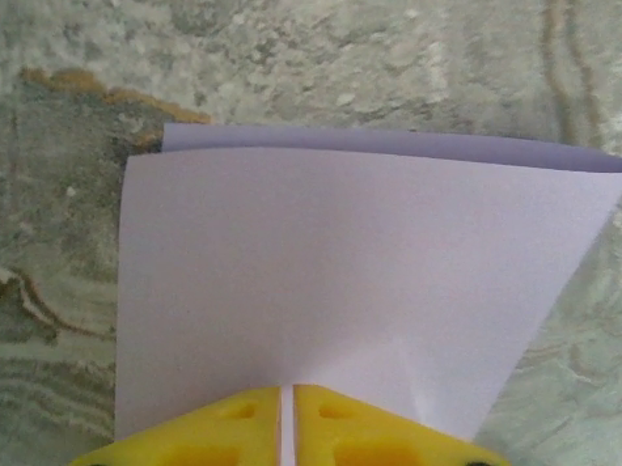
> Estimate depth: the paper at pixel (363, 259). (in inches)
about 3.6 in
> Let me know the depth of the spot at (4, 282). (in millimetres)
about 60 mm
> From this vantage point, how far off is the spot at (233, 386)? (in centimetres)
about 9.1 cm
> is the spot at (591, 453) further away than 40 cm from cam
no
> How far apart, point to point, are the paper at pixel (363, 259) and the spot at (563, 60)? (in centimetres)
about 5.4 cm
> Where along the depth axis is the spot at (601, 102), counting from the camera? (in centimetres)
about 11.2 cm
